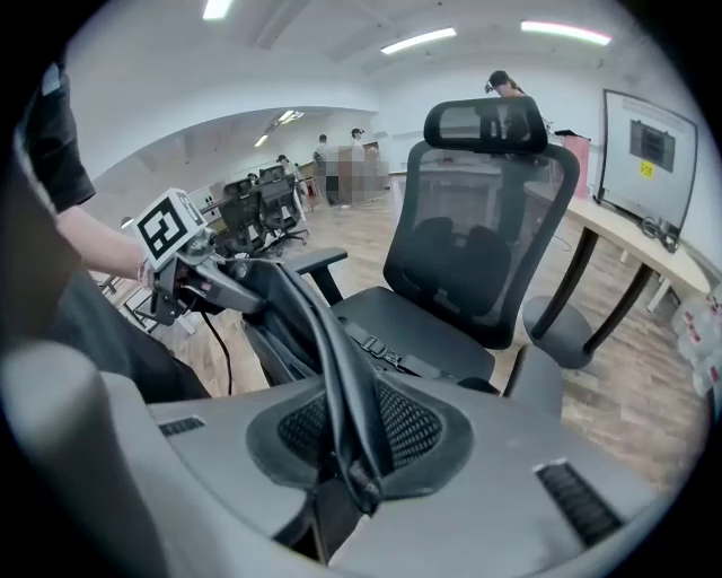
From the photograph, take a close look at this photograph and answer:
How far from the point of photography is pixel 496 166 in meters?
0.32

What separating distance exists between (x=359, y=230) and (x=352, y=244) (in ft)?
1.38

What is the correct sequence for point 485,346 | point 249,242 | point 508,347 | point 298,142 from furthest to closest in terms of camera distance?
point 298,142, point 249,242, point 485,346, point 508,347

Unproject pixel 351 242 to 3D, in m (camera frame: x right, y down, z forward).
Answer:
(-0.138, -0.522, 2.142)

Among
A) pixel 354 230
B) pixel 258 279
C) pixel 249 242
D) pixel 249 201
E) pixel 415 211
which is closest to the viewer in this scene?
pixel 258 279

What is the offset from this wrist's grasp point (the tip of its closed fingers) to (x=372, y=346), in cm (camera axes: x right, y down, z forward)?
(3.6, 12.1, 34.6)

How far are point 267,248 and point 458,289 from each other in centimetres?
274.3

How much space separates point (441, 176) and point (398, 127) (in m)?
4.68

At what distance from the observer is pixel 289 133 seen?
12.549 ft

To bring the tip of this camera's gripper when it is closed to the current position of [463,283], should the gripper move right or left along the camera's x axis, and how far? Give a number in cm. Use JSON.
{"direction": "right", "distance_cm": 29.7}

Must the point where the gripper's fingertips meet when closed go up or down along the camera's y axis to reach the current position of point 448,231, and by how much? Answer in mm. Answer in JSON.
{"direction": "up", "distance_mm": 204}

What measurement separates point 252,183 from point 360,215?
1938 mm

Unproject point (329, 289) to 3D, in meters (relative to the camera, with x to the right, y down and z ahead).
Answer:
(-0.112, 0.023, 0.584)

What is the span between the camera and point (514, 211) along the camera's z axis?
1.032ft

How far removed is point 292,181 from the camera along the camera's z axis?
6.322 feet

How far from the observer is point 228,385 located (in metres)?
0.84

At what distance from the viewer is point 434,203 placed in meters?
0.48

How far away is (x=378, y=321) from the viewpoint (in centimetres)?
52.7

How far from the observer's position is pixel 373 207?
130.59 inches

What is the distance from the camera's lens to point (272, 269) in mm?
189

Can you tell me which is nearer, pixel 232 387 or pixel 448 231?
pixel 448 231

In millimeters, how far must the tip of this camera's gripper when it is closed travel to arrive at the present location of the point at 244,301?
165

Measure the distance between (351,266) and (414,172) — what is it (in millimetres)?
1216

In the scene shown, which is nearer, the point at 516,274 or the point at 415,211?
the point at 516,274

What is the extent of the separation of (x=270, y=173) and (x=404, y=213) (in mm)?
1926

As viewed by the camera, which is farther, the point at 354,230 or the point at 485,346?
the point at 354,230

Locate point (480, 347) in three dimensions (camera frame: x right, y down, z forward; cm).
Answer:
(34.1, 18.6, 41.8)
